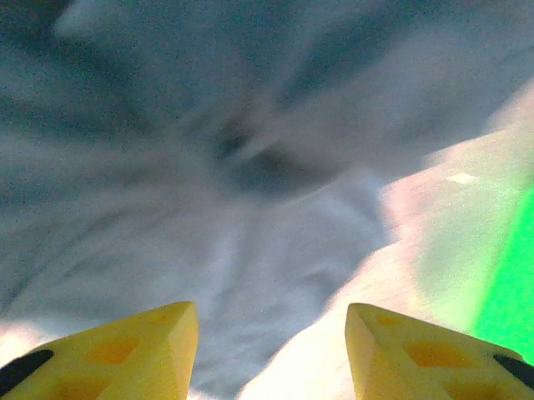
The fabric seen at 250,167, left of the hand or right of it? left
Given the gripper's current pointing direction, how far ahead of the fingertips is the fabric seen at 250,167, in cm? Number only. 10.5
